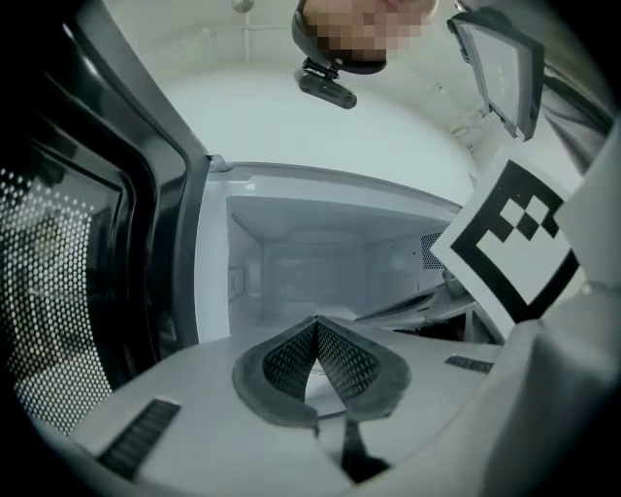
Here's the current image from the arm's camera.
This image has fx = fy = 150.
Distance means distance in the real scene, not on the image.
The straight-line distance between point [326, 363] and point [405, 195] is 18.1 cm.
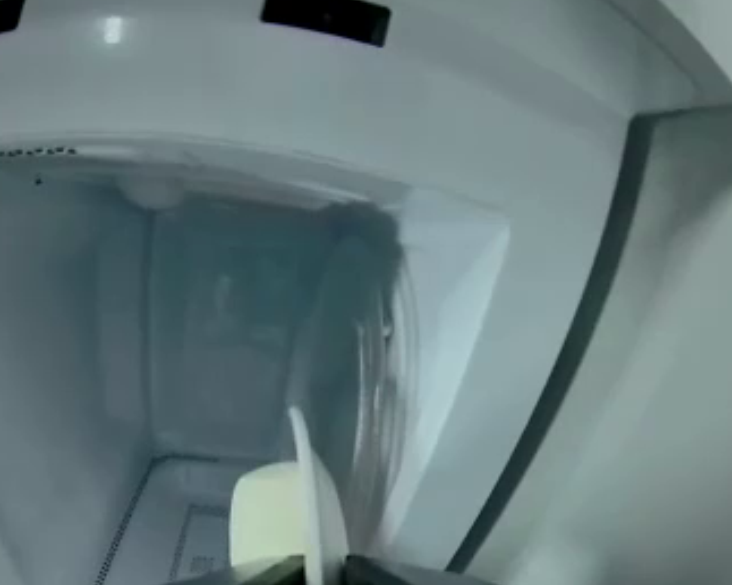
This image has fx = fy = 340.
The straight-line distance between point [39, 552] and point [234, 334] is 26.2 cm.
